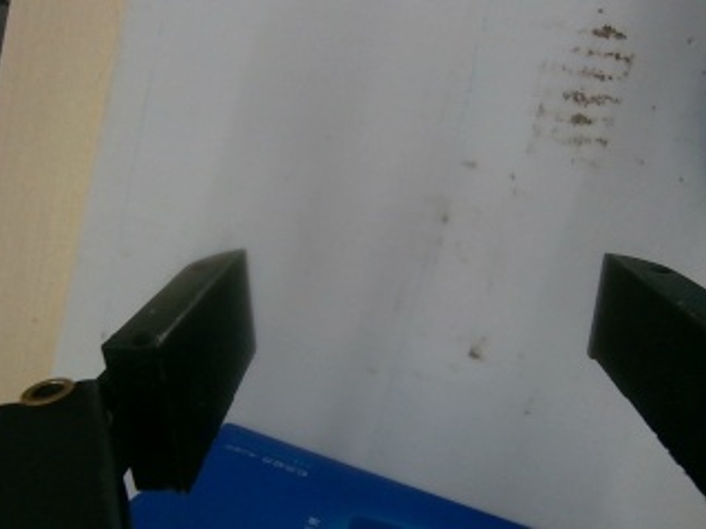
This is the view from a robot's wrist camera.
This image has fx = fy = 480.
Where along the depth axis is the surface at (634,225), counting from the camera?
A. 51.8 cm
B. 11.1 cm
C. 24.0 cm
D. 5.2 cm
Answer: C
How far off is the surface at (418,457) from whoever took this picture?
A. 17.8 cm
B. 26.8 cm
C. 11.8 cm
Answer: B
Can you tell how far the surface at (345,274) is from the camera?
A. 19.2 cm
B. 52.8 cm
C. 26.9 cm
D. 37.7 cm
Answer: C
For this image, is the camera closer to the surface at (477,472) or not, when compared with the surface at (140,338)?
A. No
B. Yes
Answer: A
